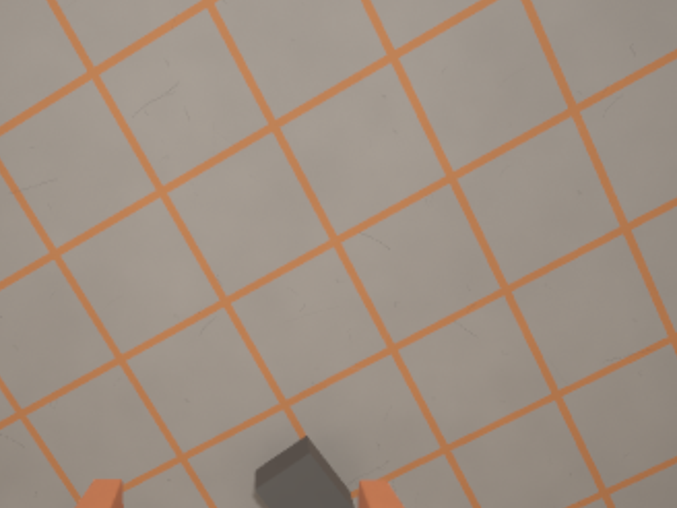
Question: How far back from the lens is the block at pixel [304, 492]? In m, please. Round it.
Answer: 0.21 meters

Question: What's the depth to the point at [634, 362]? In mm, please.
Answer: 245 millimeters

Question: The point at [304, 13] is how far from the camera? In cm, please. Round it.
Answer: 21 centimeters

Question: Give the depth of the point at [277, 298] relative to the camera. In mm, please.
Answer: 222 millimeters

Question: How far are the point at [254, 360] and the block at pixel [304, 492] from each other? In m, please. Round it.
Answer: 0.06 meters

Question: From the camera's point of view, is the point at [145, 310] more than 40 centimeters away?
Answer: No

